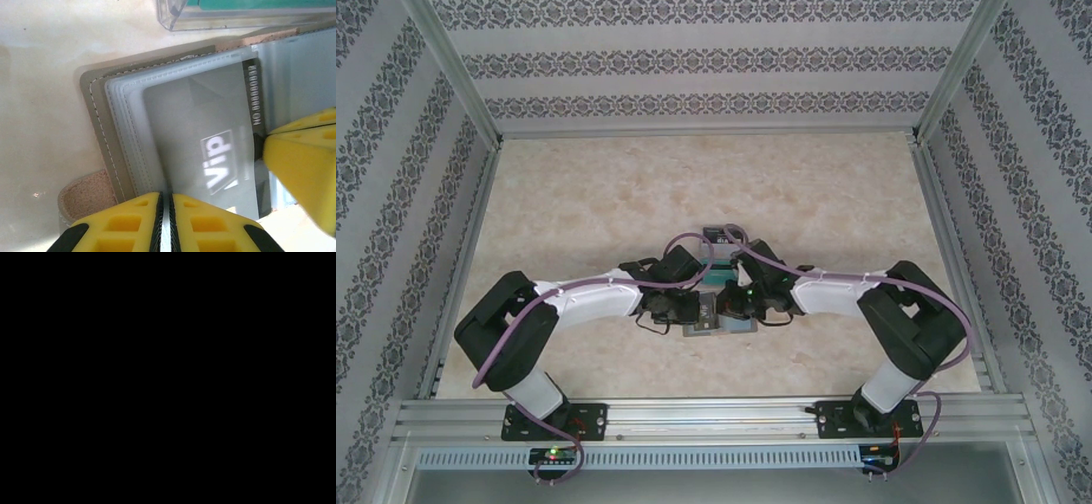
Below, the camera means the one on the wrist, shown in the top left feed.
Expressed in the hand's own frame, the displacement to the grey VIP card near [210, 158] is 20 mm right, 19 mm up and 8 mm forward.
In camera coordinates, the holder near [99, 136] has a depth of 86 mm.
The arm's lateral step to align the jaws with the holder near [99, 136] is 28 mm left.
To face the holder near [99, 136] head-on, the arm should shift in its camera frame up.
